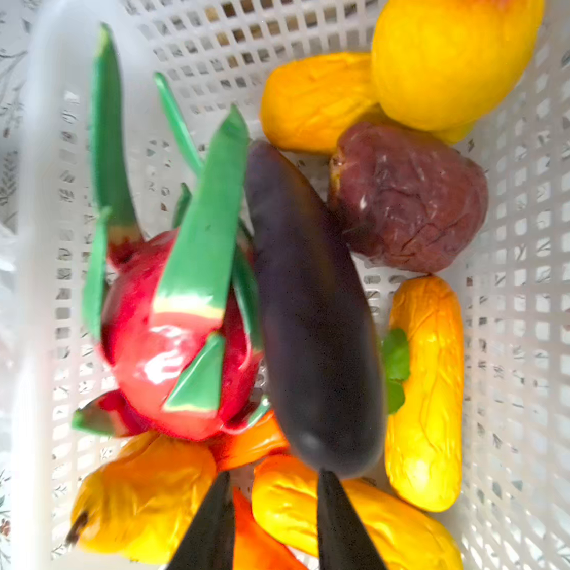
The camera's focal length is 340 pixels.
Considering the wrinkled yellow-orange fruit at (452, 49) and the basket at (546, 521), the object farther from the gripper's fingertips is the wrinkled yellow-orange fruit.
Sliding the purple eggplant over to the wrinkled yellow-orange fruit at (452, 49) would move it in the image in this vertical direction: up.
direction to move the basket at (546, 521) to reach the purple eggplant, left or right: left
